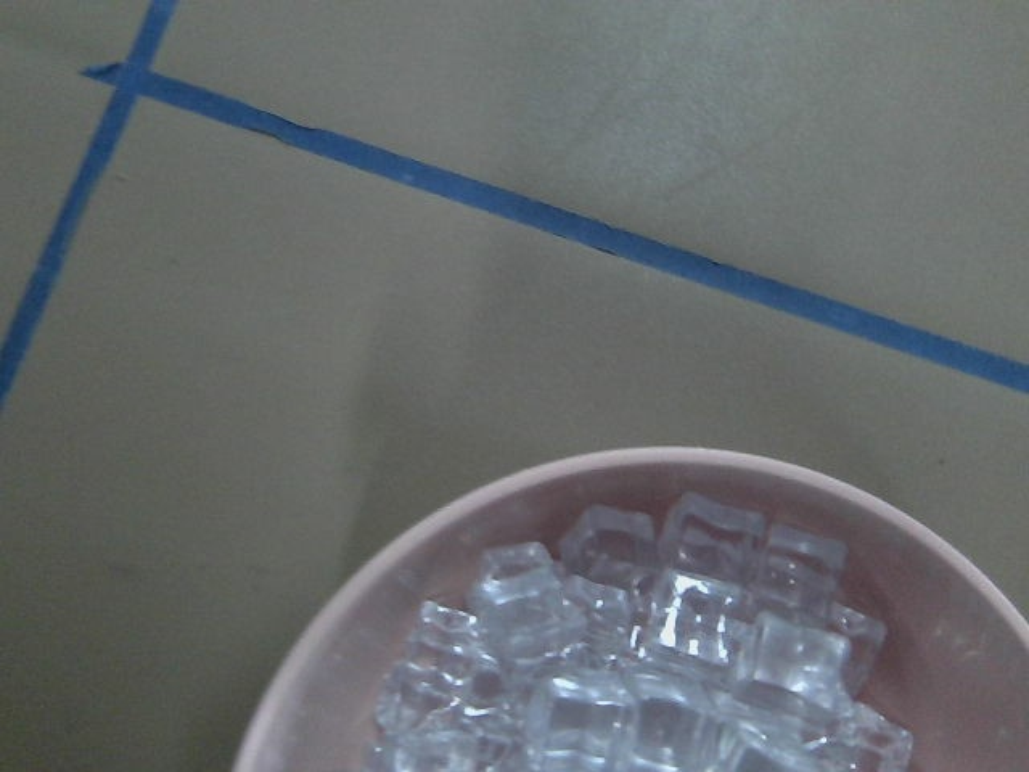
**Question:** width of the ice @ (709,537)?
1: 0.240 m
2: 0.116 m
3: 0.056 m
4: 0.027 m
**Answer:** 4

